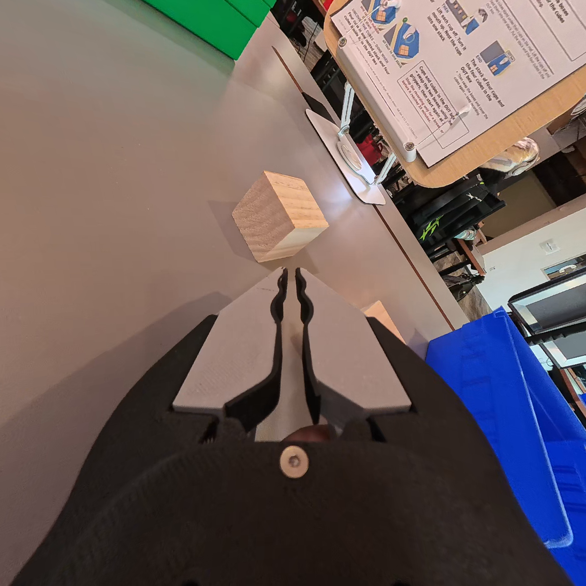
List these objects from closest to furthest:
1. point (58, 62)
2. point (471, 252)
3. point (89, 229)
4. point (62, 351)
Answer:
point (62, 351) < point (89, 229) < point (58, 62) < point (471, 252)

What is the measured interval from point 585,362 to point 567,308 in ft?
0.566

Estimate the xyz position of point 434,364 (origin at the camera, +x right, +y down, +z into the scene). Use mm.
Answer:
(179, 91, 311)

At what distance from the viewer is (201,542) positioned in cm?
4.0

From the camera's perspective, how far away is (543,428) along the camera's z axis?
1.113ft

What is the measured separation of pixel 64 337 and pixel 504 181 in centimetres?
300.4

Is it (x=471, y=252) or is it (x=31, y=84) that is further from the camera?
(x=471, y=252)

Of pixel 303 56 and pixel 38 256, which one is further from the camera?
pixel 303 56

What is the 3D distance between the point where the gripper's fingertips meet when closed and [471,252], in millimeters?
2259

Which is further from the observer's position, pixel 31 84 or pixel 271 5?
pixel 271 5

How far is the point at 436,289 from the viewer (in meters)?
0.546

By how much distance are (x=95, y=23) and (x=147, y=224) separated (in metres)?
0.203

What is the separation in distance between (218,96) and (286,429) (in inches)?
13.90

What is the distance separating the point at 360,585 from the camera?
36mm

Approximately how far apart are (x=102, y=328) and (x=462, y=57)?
0.529m

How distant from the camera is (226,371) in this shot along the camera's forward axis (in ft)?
0.240

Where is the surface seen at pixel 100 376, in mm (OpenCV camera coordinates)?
(-86, 37, 109)

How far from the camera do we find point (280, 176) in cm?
19.4

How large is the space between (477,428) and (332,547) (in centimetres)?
4.5

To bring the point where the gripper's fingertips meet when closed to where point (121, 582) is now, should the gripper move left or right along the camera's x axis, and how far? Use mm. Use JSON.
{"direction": "left", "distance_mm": 25}

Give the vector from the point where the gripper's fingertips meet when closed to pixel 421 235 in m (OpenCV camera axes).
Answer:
(0.901, -0.388, 1.568)

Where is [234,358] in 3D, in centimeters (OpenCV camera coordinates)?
(-1.8, 2.1, 7.7)

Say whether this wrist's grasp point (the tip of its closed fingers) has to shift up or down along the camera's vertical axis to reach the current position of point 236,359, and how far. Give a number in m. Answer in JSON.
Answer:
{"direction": "down", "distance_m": 0.035}

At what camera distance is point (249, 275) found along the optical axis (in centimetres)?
19.5

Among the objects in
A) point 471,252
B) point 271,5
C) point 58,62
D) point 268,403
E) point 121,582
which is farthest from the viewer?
point 471,252

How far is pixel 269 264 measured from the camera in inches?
8.52

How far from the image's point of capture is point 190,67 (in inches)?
10.88
